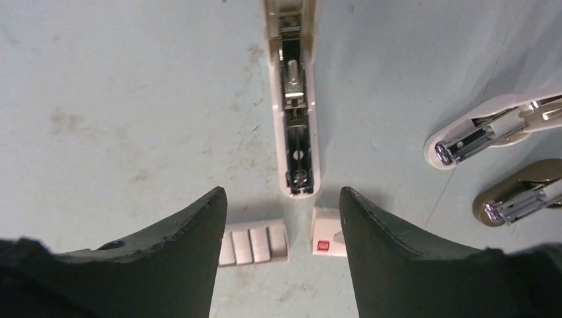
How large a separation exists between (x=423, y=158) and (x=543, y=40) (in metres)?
0.11

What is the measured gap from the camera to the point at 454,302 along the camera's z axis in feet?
0.18

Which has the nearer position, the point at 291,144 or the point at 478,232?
the point at 291,144

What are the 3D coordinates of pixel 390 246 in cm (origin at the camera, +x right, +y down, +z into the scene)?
(2.9, 2.4, 7.8)

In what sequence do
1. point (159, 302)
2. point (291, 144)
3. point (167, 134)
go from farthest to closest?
point (167, 134) → point (291, 144) → point (159, 302)

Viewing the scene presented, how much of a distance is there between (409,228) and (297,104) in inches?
4.22

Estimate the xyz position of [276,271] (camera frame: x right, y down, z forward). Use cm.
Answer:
(-0.6, 9.0, 23.0)

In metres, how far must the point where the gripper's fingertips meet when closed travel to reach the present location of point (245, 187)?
0.07

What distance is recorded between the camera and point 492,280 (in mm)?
44

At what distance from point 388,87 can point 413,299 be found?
6.56 inches

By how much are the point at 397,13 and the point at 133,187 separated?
0.746 feet

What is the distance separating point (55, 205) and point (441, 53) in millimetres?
307

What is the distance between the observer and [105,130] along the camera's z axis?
8.15 inches

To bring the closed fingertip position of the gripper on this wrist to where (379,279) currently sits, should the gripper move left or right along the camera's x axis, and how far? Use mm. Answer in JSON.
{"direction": "right", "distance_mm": 30}

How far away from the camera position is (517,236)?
225 millimetres

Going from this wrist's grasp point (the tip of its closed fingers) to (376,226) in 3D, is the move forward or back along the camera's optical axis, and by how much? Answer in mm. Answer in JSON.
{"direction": "back", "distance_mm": 58}

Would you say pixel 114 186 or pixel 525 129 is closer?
pixel 525 129

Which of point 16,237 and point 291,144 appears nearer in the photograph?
point 291,144

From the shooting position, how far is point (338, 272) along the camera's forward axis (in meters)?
0.23

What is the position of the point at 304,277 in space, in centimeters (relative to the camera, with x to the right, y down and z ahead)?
(1.7, 9.6, 23.1)

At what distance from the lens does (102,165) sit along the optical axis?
8.35 inches

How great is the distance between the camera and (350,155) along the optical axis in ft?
0.69

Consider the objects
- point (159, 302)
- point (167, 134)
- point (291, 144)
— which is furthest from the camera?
point (167, 134)

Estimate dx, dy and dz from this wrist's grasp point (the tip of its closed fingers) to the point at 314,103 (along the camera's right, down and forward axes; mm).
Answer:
(23, -57, 51)

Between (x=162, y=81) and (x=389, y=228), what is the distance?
179 millimetres

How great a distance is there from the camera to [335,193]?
8.55 inches

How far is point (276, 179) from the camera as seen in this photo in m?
0.21
